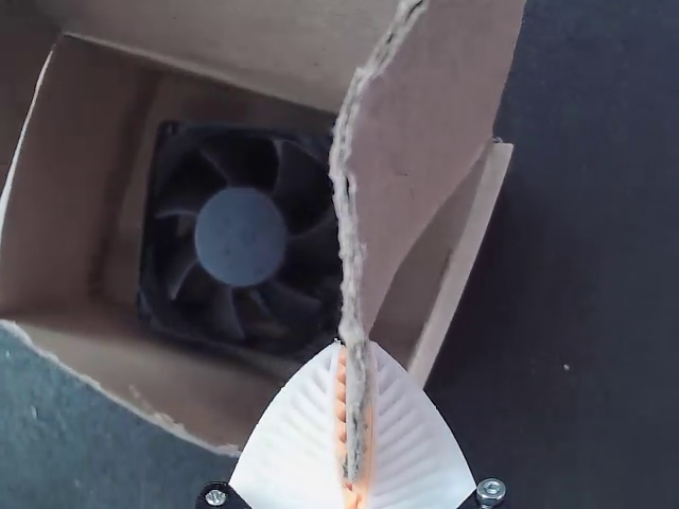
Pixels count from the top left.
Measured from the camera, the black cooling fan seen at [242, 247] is 23.9cm away.
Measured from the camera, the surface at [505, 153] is 15.9cm away.
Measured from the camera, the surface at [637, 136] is 23.0cm away.
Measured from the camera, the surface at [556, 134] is 23.8cm away.
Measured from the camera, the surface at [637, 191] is 23.2cm away.
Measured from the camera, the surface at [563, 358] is 24.5cm away.
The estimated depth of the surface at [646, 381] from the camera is 23.7cm.
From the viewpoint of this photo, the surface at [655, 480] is 23.8cm away.
